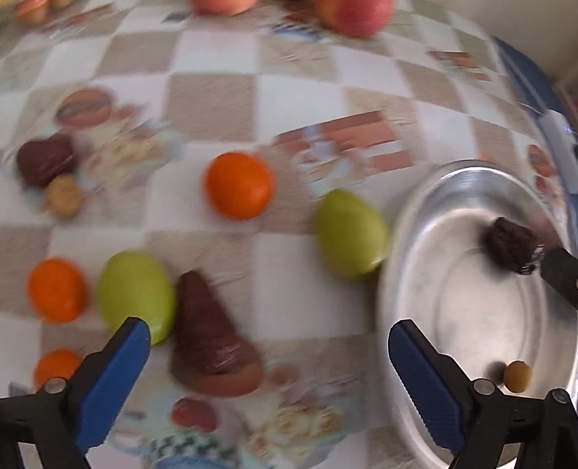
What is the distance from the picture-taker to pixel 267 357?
6.37 inches

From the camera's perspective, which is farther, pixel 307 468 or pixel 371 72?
pixel 371 72

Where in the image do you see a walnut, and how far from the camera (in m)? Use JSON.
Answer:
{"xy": [63, 196], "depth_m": 0.146}

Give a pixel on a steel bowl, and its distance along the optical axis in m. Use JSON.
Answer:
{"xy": [459, 306], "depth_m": 0.196}

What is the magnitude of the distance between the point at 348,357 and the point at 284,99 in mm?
177

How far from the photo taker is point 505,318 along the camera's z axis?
20.2 centimetres

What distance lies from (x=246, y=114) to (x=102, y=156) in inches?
4.03

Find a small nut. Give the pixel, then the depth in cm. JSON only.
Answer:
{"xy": [516, 375], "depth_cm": 17.5}

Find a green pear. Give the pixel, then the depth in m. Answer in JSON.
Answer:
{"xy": [137, 300], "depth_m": 0.125}

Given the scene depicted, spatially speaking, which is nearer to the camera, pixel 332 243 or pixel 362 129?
pixel 332 243

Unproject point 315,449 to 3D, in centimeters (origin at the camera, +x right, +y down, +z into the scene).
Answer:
(1.8, 12.4, 14.9)

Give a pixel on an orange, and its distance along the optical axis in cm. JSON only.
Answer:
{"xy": [56, 288], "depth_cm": 12.2}

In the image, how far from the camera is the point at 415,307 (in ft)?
0.615

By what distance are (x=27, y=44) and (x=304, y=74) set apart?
0.287 m

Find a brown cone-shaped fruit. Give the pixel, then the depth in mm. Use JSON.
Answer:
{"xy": [210, 340], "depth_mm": 132}

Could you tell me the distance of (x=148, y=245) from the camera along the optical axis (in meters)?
0.166

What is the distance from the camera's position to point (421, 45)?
0.949 ft

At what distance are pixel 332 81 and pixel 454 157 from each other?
0.387 ft

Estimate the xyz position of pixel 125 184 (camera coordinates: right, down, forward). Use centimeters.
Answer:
(-10.1, -3.1, 17.4)

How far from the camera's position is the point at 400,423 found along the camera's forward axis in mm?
132

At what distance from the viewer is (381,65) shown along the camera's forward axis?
247 millimetres

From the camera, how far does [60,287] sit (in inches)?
4.85

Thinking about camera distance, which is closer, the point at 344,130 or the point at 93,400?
the point at 93,400
